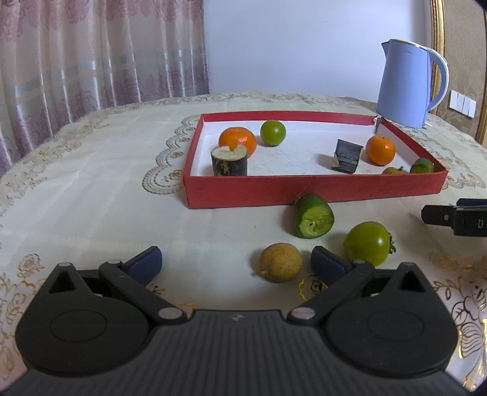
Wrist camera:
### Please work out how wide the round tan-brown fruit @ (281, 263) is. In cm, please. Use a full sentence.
The round tan-brown fruit @ (281, 263) is roughly 2.6 centimeters across.

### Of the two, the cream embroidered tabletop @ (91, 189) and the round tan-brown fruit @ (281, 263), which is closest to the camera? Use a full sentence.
Of the cream embroidered tabletop @ (91, 189) and the round tan-brown fruit @ (281, 263), nearest the camera position is the round tan-brown fruit.

